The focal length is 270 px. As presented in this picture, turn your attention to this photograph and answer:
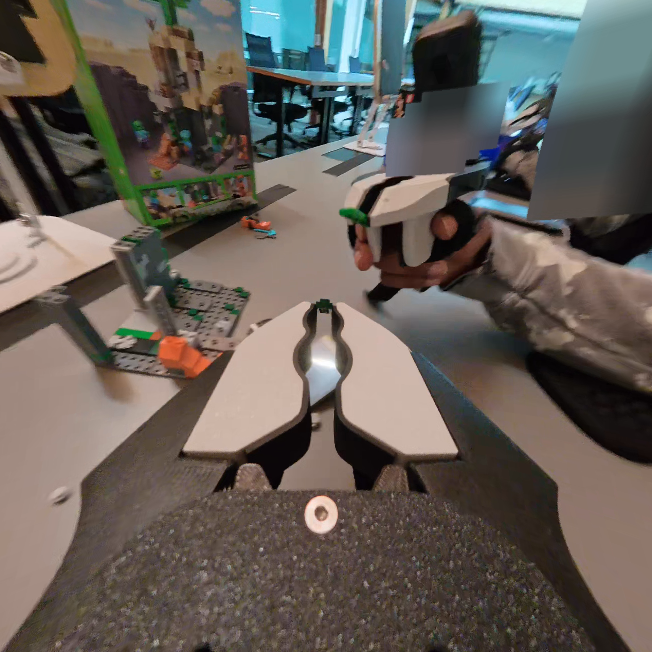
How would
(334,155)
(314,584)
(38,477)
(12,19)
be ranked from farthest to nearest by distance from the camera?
1. (334,155)
2. (12,19)
3. (38,477)
4. (314,584)

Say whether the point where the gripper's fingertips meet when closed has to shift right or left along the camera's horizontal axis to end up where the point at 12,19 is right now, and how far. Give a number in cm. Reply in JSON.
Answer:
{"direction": "left", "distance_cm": 27.7}

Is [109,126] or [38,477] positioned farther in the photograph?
[109,126]

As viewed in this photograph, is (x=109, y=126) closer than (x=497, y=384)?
No

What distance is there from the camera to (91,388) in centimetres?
21.7

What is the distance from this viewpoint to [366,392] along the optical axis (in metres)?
0.079

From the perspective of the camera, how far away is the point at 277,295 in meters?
0.329

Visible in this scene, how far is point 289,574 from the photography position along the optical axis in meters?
0.042

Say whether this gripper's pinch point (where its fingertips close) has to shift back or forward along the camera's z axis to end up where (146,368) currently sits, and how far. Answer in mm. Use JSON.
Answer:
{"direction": "forward", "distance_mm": 86}

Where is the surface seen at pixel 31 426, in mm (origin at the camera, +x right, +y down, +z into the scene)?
(-207, 70, 192)

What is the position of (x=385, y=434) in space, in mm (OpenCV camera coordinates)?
(15, 27, 68)

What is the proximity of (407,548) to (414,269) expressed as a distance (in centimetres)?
22.0

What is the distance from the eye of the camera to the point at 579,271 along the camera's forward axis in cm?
25.3

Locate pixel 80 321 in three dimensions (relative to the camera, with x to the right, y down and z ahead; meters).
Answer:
(-0.175, -0.003, 0.196)

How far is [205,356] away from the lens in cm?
24.9

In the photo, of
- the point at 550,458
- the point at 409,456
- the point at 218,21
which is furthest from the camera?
the point at 218,21

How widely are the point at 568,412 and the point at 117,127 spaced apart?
56.4 cm

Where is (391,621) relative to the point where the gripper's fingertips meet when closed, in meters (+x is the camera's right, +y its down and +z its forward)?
(0.010, 0.050, -0.105)

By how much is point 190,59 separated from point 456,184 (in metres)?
0.382

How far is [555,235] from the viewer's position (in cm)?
50.8

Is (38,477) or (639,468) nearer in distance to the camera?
(38,477)

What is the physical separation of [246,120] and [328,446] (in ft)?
1.545

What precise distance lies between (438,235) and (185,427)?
0.184 metres

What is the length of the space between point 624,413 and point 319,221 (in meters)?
0.455

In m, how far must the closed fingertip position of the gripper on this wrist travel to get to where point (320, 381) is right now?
0.120

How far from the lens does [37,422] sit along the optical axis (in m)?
0.194

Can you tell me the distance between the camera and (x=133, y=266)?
0.240m
